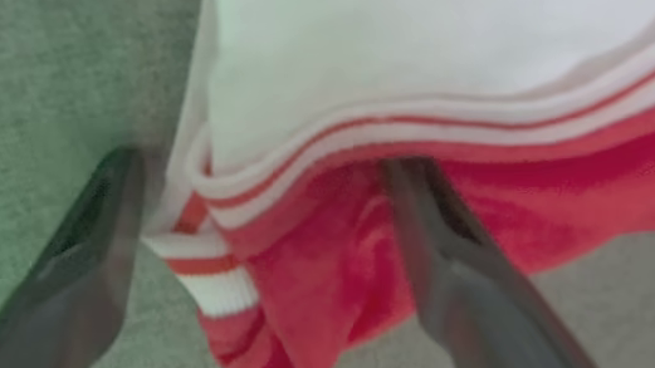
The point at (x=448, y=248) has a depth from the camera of 8cm.
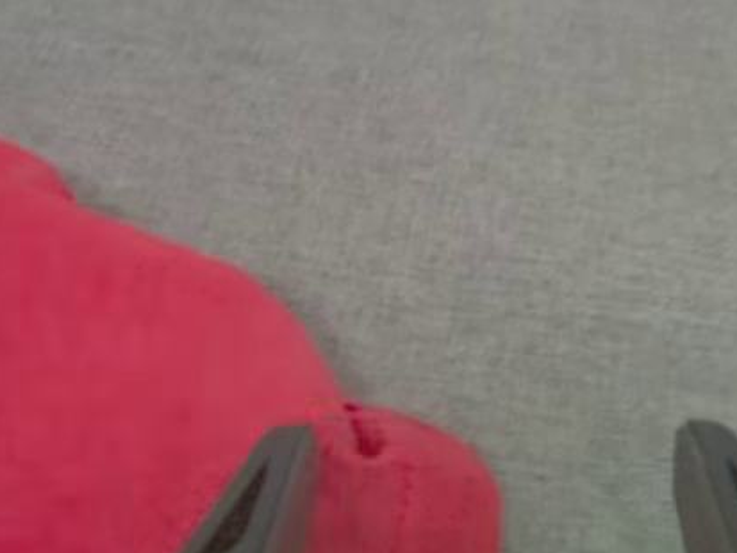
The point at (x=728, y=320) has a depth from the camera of 16cm.
